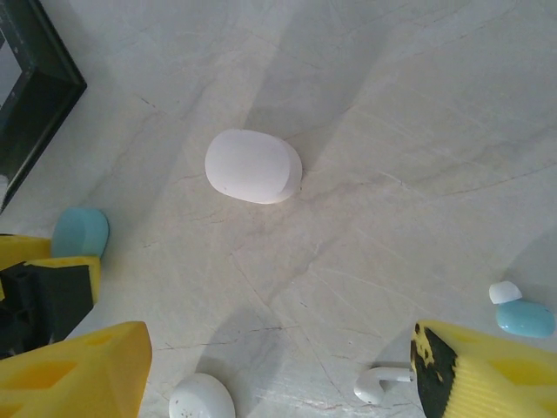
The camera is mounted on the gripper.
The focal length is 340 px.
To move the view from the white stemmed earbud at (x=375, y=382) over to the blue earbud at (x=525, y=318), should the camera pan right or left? right
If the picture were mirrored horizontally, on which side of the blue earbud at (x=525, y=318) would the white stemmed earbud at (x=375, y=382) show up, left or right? right
